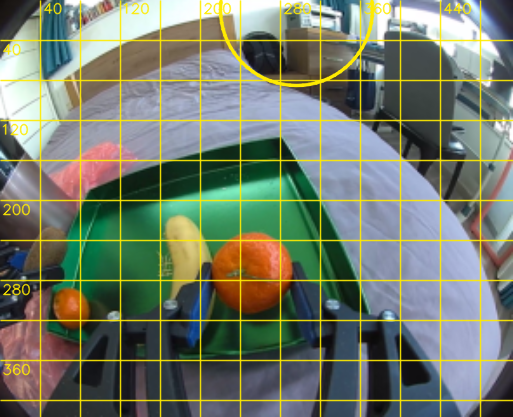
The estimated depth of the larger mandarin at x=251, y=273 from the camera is 9.5 centimeters.
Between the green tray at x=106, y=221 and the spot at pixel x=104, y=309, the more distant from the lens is the green tray at x=106, y=221.
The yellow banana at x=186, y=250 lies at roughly 14.2 centimeters from the camera.
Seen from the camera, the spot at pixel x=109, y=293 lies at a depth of 15.0 centimeters.
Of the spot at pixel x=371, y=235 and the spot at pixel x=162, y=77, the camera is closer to the spot at pixel x=371, y=235.
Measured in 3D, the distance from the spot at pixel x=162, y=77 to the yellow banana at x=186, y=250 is 121.6 centimeters.
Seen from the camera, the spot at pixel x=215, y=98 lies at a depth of 51.0 centimeters.
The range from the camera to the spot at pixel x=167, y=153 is 29.4 centimeters.
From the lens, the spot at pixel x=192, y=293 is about 8.5 centimeters away.
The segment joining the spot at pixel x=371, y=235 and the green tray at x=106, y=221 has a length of 31.4 centimeters.
